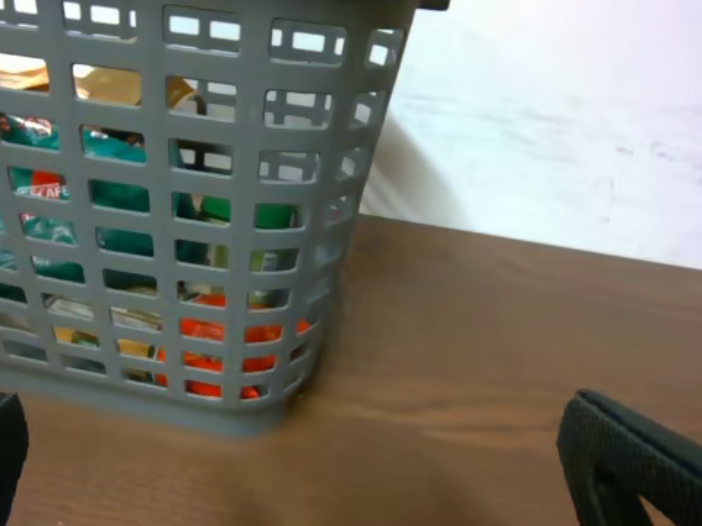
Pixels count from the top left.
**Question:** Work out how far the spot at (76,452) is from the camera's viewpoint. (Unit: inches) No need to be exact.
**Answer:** approximately 11 in

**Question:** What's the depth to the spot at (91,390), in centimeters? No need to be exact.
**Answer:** approximately 29 cm

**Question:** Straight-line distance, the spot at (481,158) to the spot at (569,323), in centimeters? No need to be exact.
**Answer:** approximately 22 cm

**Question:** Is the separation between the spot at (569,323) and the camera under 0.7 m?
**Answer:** yes

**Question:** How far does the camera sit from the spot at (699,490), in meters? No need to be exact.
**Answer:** approximately 0.07 m

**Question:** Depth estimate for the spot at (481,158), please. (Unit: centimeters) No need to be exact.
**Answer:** approximately 60 cm

